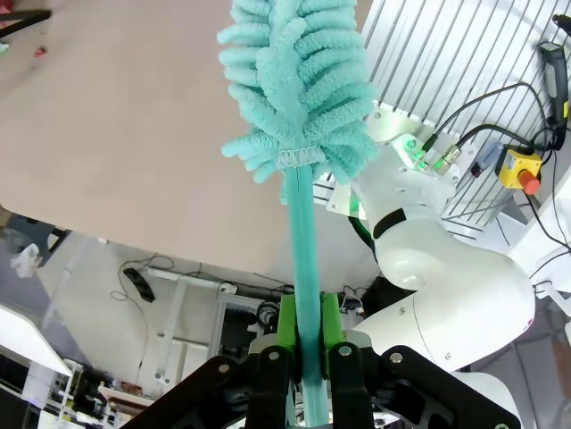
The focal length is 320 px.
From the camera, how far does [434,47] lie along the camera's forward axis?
0.440m

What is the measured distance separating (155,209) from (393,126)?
0.425 meters

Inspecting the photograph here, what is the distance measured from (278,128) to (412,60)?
18.28 inches

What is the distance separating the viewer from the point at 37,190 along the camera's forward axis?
1.525 ft

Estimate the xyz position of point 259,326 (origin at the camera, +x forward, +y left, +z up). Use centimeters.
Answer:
(191.7, 18.1, -65.4)

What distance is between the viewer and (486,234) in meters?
0.712

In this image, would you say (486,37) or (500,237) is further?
(500,237)

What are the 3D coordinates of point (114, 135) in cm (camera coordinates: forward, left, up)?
(40.4, 24.7, 12.0)

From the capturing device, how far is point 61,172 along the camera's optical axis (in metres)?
0.443

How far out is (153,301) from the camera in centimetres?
226.7

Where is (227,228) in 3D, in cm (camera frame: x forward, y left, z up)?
(52.4, 9.9, -1.3)

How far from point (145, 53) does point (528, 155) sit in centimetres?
70.5

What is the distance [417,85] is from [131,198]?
50.9 centimetres

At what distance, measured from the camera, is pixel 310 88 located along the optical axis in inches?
4.30

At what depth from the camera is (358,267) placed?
185.8 cm

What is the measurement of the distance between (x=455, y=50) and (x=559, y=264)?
0.587m

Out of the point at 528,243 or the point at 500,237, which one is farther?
the point at 500,237

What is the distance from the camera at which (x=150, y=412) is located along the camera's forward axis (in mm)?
77

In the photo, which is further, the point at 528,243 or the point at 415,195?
the point at 528,243

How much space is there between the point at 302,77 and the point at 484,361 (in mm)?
3497

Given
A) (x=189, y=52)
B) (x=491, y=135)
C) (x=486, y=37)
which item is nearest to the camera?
(x=189, y=52)

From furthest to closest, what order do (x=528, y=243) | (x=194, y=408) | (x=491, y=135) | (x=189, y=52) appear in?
(x=528, y=243) > (x=491, y=135) > (x=189, y=52) > (x=194, y=408)

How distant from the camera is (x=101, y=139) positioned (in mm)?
407
